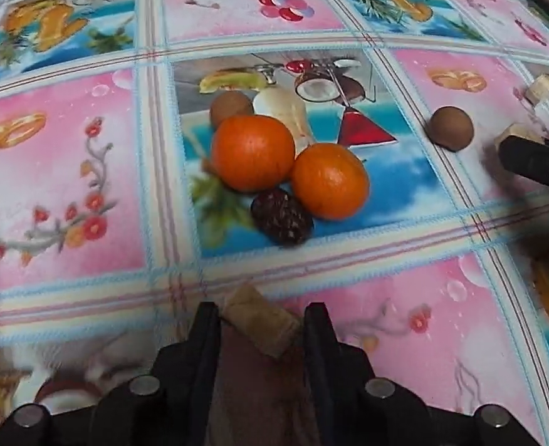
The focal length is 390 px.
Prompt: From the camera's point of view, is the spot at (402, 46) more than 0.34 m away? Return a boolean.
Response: false

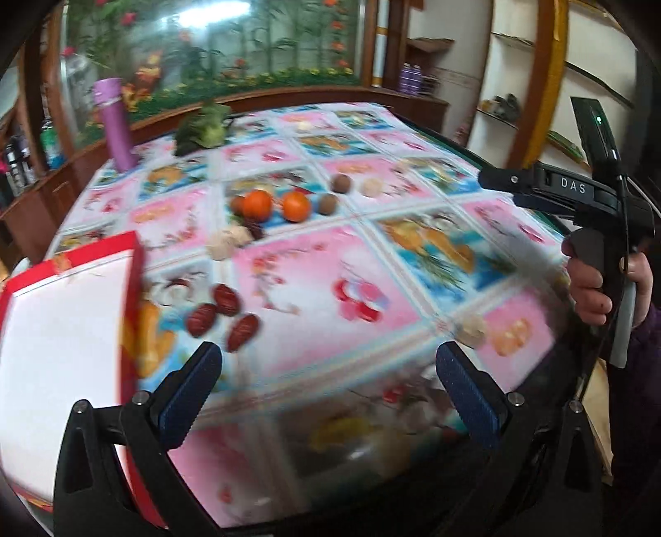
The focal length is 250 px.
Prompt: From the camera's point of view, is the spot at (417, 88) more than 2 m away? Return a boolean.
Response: false

